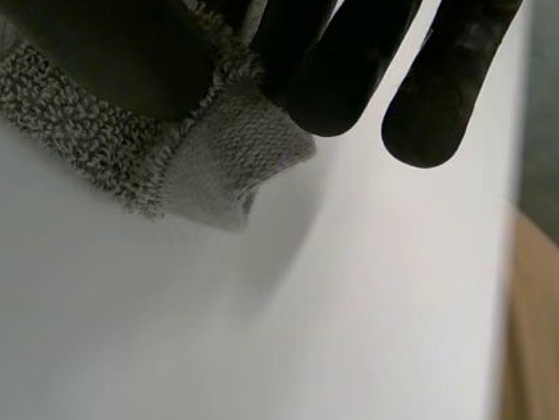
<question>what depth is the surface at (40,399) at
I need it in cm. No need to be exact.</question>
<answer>14 centimetres.</answer>
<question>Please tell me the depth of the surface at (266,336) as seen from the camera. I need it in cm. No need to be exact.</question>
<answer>18 centimetres.</answer>
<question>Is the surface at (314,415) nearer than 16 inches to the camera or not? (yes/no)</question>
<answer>Yes.</answer>
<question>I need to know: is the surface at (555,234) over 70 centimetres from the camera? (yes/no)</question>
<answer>Yes.</answer>
